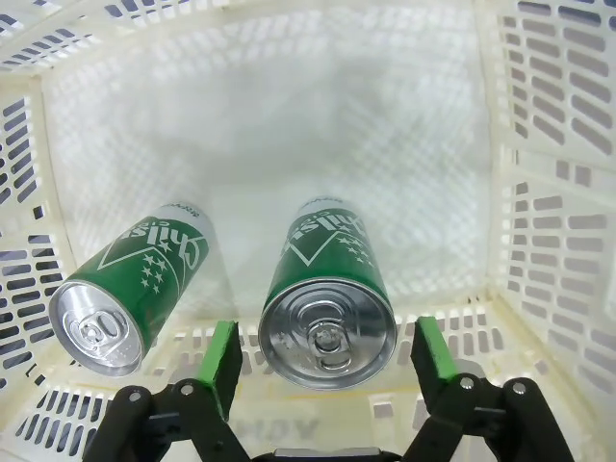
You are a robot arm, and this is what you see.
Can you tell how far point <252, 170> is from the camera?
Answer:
approximately 9.3 inches
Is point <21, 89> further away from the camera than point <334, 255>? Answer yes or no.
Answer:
yes
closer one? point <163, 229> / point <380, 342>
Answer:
point <380, 342>
